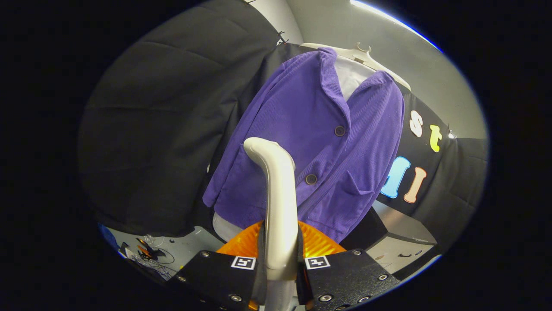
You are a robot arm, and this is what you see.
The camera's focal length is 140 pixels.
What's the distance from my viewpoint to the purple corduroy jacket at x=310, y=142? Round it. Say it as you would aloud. twenty-eight centimetres
